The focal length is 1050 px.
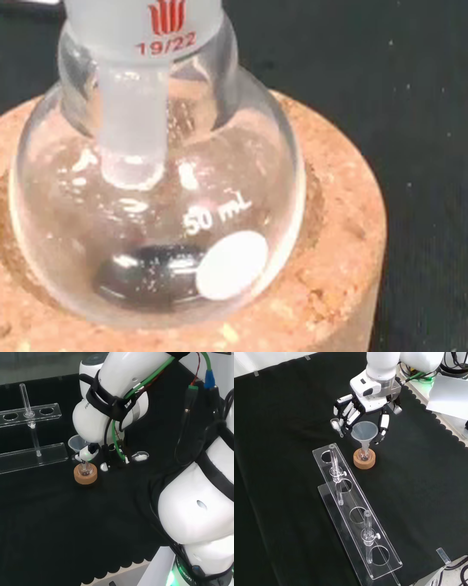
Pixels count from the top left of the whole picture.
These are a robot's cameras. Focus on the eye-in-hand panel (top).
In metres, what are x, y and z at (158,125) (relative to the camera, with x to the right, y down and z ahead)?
(-0.011, -0.008, 0.161)

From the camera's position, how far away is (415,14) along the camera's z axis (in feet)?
0.95

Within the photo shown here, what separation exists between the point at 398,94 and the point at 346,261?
0.309 feet

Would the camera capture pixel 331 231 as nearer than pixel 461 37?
Yes

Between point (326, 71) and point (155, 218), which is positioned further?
point (326, 71)

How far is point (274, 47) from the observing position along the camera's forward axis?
0.27m

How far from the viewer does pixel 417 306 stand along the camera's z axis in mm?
209

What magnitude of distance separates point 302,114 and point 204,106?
0.154 feet

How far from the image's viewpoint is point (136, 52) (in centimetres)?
15.0

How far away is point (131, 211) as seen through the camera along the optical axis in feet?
0.54

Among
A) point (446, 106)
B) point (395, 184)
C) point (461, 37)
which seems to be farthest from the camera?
point (461, 37)

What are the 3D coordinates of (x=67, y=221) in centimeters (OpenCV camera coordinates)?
(-2.6, 0.7, 16.8)

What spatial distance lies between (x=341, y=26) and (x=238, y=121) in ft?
0.40

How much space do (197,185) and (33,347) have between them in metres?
0.03

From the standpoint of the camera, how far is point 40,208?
17.1cm

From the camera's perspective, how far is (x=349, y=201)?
18.8cm

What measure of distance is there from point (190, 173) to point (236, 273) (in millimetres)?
18

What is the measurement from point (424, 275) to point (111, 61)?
0.303 ft

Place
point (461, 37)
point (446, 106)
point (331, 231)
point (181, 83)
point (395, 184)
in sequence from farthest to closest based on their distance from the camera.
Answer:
point (461, 37) → point (446, 106) → point (395, 184) → point (331, 231) → point (181, 83)

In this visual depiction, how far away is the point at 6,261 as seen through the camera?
17.8 centimetres

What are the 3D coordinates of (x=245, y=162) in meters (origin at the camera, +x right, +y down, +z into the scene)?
(0.002, -0.002, 0.169)

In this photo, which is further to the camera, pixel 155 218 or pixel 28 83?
pixel 28 83

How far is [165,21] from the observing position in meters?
0.15
